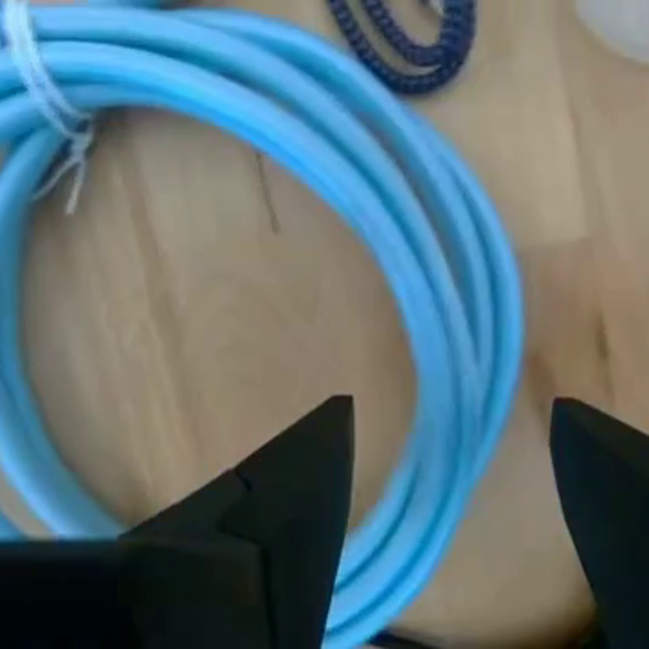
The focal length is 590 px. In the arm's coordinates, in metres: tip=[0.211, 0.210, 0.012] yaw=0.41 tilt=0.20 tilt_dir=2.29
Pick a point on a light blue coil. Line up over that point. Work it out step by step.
Light blue coil: at (231, 69)
Spot straight below the gripper: (458, 410)
Error right in the picture ~ -0.044 m
Error up in the picture ~ 0.065 m
Picture right, in the arm's axes = (cos(yaw), sin(yaw)) = (cos(0.41), sin(0.41)) = (0.917, 0.399)
Picture up, in the arm's axes = (-sin(yaw), cos(yaw)) = (-0.399, 0.917)
Move = error right * picture right + error up * picture up = -0.044 * (0.917, 0.399) + 0.065 * (-0.399, 0.917) = (-0.066, 0.042) m
New position = tip + move = (0.211, 0.210) + (-0.066, 0.042) = (0.145, 0.252) m
Distance to move = sqrt((-0.066)**2 + 0.042**2) = 0.078 m
Already lined up (within 0.02 m)? 0.078 >= 0.02, so no
